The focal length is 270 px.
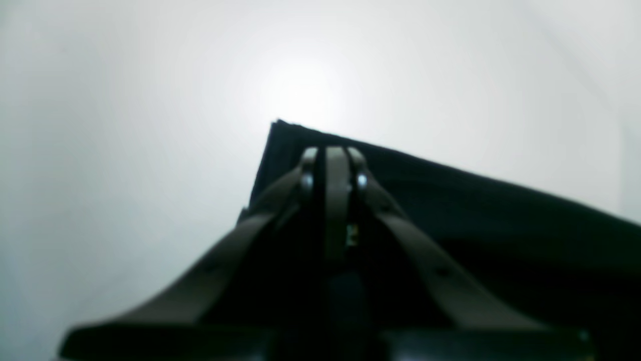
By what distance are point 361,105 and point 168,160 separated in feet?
0.453

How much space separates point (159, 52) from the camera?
0.614 ft

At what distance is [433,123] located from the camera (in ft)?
0.680

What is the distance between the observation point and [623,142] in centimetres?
23.1

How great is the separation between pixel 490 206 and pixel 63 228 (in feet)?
0.896

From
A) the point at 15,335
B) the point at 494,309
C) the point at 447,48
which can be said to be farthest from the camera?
the point at 447,48

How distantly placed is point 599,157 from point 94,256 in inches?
14.91

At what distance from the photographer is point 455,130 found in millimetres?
209

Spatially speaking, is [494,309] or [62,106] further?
[62,106]

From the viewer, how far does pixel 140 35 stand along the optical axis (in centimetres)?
18.8

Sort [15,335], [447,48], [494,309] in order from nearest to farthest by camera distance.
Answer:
1. [494,309]
2. [15,335]
3. [447,48]

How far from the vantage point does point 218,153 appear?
0.595ft

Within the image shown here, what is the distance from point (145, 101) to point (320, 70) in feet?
0.399

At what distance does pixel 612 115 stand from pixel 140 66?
381 millimetres

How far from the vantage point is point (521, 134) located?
217 millimetres

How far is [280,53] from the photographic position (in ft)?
0.654

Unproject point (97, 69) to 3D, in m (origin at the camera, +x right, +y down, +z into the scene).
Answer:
(-0.153, -0.076, 0.180)

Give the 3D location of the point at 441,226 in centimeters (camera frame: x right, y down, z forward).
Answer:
(7.7, 2.8, 18.0)

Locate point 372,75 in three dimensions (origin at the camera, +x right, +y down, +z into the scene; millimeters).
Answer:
(35, -82, 207)

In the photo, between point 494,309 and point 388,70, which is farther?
point 388,70

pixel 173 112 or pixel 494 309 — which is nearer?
pixel 494 309

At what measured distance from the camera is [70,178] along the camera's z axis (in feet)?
0.547

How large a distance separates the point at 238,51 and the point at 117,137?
0.323ft
